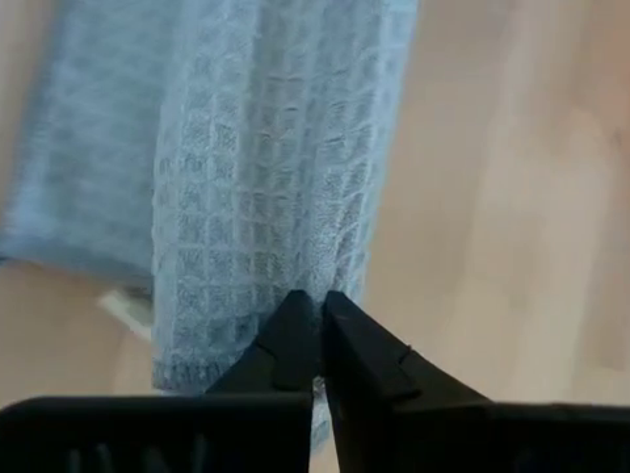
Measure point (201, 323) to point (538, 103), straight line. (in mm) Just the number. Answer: 194
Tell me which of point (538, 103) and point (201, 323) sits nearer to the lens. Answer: point (201, 323)
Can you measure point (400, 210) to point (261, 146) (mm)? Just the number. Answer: 86
